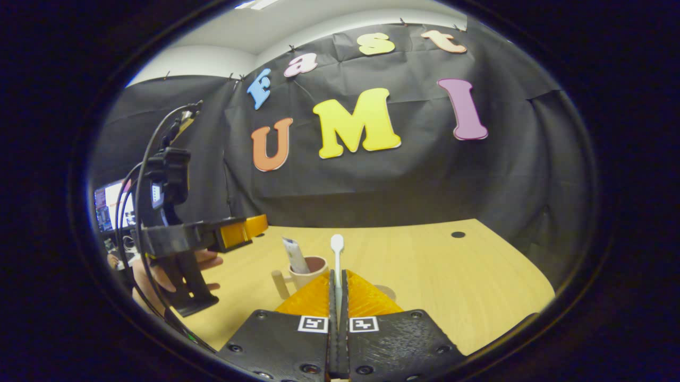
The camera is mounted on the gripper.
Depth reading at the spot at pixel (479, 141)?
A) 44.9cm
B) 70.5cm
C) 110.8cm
A) 44.9cm
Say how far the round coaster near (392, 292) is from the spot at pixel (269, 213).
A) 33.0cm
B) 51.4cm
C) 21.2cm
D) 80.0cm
D) 80.0cm
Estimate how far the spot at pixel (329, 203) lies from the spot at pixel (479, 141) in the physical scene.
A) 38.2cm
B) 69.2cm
B) 69.2cm
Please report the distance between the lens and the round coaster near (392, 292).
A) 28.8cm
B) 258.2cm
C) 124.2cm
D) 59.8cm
A) 28.8cm
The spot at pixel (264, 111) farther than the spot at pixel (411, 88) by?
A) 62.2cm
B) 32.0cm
B) 32.0cm
